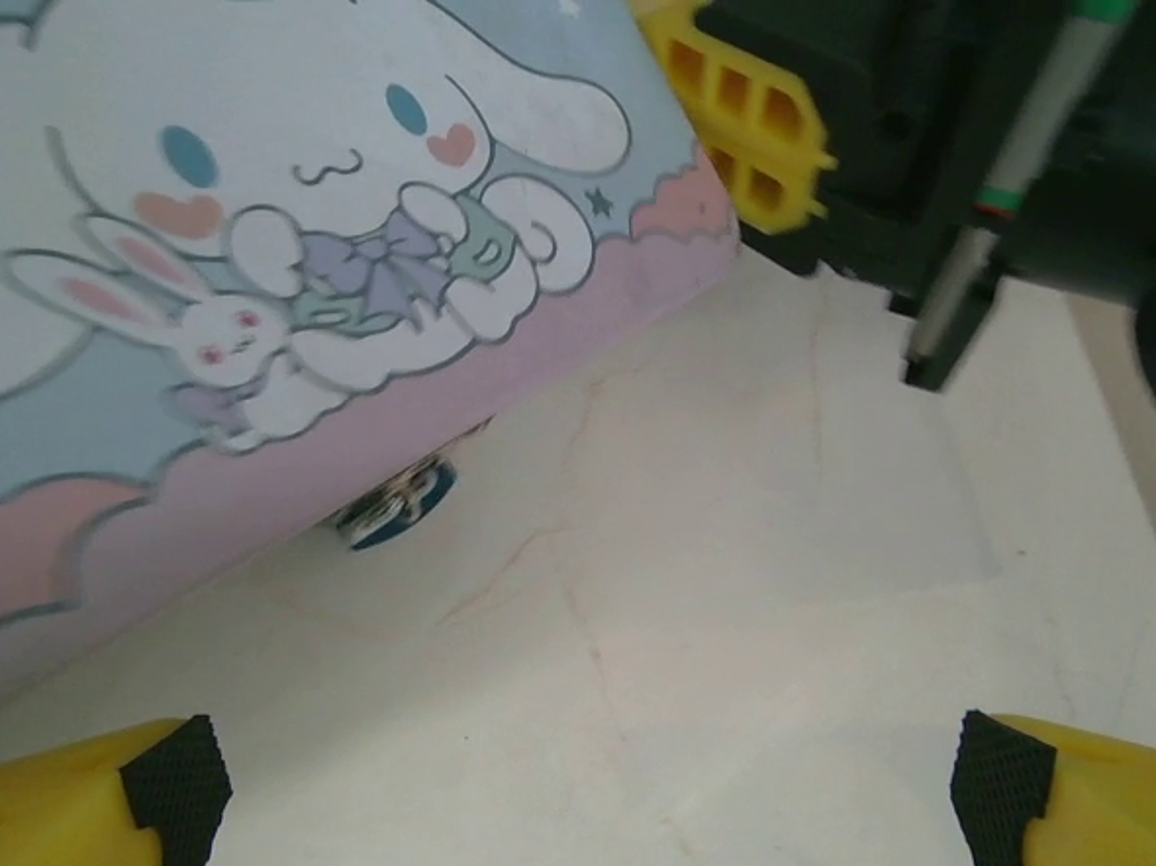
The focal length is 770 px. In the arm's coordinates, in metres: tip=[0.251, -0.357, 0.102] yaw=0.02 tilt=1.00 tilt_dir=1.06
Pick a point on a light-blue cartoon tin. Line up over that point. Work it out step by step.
Light-blue cartoon tin: at (277, 238)
Where the gripper would land: (329, 758)
Error right in the image ~ -0.043 m
Error up in the image ~ 0.060 m
Image right, in the arm's axes = (cos(yaw), sin(yaw)) = (cos(0.02), sin(0.02)) = (1.000, 0.020)
Image up, in the arm's axes = (-sin(yaw), cos(yaw)) = (-0.020, 1.000)
Move = error right * image right + error up * image up = -0.043 * (1.000, 0.020) + 0.060 * (-0.020, 1.000) = (-0.044, 0.059) m
Goal = tip + move = (0.251, -0.357) + (-0.044, 0.059) = (0.207, -0.298) m
Distance to move = sqrt((-0.044)**2 + 0.059**2) = 0.074 m
Lined up before moving (within 0.02 m)? 0.074 >= 0.02, so no
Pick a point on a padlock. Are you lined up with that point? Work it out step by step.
Padlock: at (396, 500)
Where the gripper would land: (329, 758)
Error right in the image ~ 0.006 m
Error up in the image ~ 0.054 m
Image right, in the arm's axes = (cos(yaw), sin(yaw)) = (cos(0.02), sin(0.02)) = (1.000, 0.020)
Image up, in the arm's axes = (-sin(yaw), cos(yaw)) = (-0.020, 1.000)
Move = error right * image right + error up * image up = 0.006 * (1.000, 0.020) + 0.054 * (-0.020, 1.000) = (0.005, 0.054) m
Goal = tip + move = (0.251, -0.357) + (0.005, 0.054) = (0.256, -0.303) m
Distance to move = sqrt(0.005**2 + 0.054**2) = 0.054 m
Lined up (within 0.02 m)? 0.054 >= 0.02, so no
